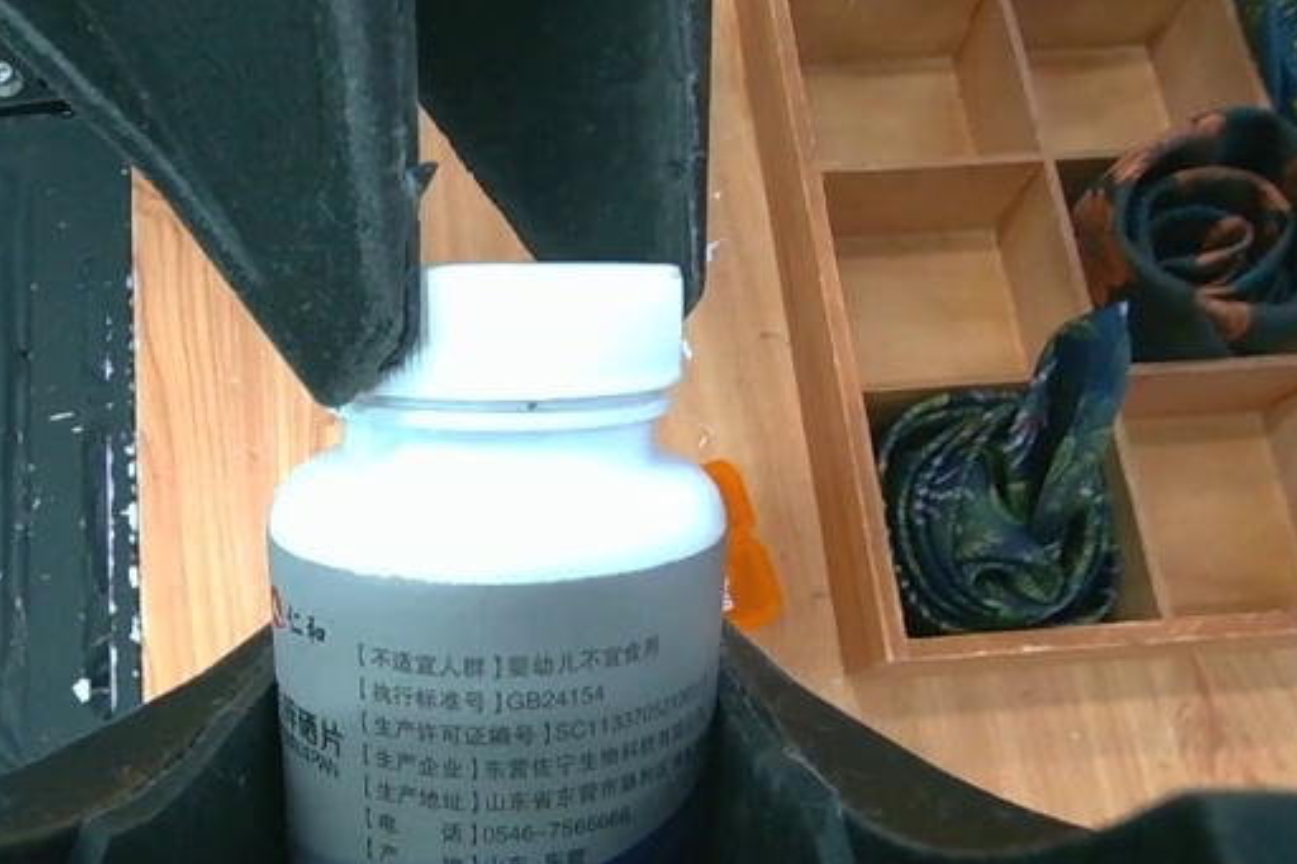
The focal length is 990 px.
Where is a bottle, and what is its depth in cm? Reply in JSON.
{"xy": [497, 566], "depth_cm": 8.7}
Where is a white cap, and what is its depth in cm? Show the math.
Pixel: (515, 333)
Opposite edges: (525, 264), (525, 401)
Size in pixels = 401 - 264 = 137 px
Physical size ≈ 1.2 cm
Distance = focal length · physical size / size in pixels = 990 · 1.2 / 137 = 8.7 cm
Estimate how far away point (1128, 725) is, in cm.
33.6
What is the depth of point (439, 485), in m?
0.090
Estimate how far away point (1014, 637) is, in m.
0.295
